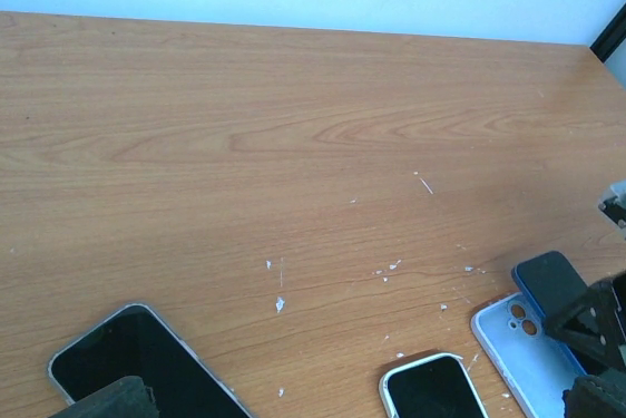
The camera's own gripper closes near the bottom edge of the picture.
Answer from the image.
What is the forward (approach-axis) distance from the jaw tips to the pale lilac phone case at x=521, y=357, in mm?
244 mm
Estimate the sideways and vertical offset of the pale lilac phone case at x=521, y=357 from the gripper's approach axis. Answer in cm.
14.9 cm to the right and 18.6 cm down
